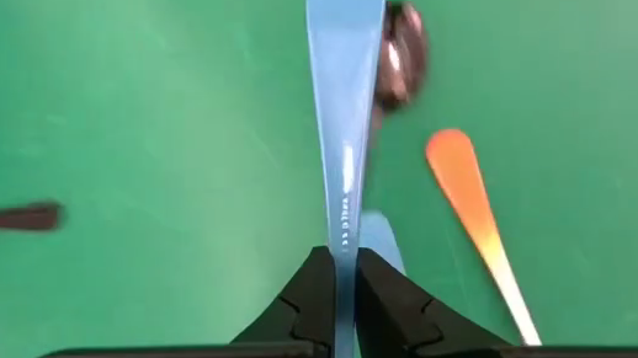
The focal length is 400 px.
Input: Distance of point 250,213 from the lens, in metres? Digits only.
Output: 0.199
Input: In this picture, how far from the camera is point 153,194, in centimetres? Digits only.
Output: 20.7
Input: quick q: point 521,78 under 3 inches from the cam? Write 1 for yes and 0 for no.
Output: 0
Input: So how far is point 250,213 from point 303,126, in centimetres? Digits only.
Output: 5.2
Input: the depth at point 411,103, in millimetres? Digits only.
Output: 203
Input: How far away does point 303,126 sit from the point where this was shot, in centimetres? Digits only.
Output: 20.7
